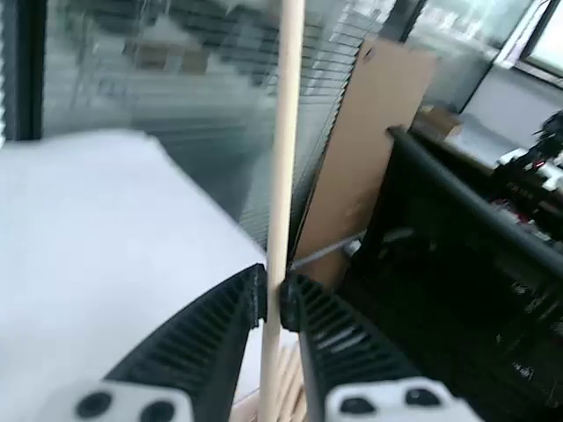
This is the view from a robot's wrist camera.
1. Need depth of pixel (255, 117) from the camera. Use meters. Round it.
1.03m
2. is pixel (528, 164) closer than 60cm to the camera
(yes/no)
no
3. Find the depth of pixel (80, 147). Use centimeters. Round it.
63cm
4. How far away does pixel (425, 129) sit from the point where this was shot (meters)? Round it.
1.57m
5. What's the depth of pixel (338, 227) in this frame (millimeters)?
1379mm
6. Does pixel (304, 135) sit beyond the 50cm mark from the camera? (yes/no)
yes
